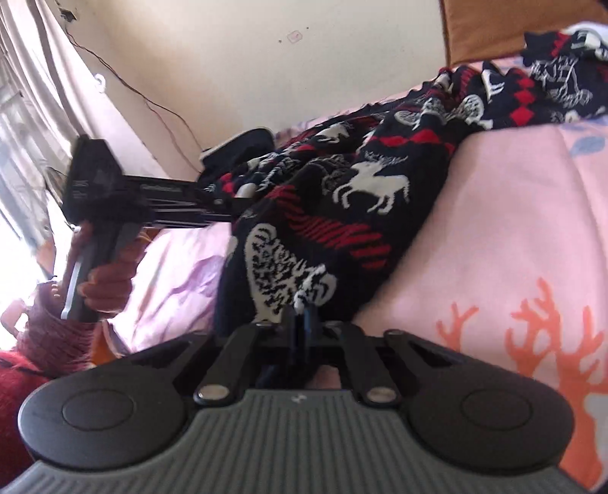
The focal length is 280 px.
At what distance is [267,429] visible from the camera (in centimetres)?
4.6

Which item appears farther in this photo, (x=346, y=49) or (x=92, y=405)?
(x=346, y=49)

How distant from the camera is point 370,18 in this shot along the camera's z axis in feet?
1.235

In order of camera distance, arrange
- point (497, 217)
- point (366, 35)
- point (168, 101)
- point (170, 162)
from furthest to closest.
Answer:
point (170, 162) > point (168, 101) > point (366, 35) > point (497, 217)

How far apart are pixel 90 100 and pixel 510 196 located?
1309mm

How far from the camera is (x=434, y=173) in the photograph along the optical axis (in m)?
0.182

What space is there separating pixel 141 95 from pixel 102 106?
0.587 ft

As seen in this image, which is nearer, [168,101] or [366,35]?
[366,35]

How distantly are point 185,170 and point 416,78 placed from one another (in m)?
0.892

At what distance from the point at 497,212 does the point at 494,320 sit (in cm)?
7.2

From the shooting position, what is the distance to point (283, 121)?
2.201ft

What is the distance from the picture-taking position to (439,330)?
0.394 ft

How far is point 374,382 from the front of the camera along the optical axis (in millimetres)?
60

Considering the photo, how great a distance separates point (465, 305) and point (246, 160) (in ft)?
1.663

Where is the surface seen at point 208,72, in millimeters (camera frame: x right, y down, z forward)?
(-250, -479, 638)

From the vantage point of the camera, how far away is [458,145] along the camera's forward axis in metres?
0.204

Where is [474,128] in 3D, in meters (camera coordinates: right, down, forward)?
(0.159, -0.108, 0.205)

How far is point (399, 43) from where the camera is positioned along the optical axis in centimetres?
39.2

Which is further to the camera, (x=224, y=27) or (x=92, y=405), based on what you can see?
(x=224, y=27)

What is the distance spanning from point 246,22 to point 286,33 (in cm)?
10.7

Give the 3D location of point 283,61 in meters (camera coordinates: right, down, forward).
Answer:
(-0.035, -0.412, 0.530)

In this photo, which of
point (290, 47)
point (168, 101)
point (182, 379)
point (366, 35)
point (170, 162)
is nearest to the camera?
point (182, 379)

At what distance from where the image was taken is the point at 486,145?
0.182m
